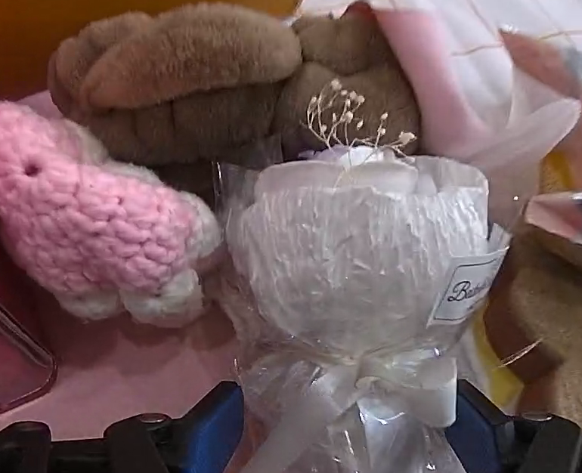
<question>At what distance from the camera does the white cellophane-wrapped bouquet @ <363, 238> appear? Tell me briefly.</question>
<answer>I'd say 12 cm.</answer>
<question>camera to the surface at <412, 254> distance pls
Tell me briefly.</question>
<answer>I'd say 12 cm.</answer>
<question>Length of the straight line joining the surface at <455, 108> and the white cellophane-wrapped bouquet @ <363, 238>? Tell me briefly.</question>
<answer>6 cm or so.</answer>
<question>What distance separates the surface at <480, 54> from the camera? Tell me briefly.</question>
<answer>It's roughly 26 cm from the lens.</answer>
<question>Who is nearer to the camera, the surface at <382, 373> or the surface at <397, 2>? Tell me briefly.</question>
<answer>the surface at <382, 373></answer>
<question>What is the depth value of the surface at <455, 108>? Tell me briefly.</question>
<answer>Maybe 15 cm.</answer>
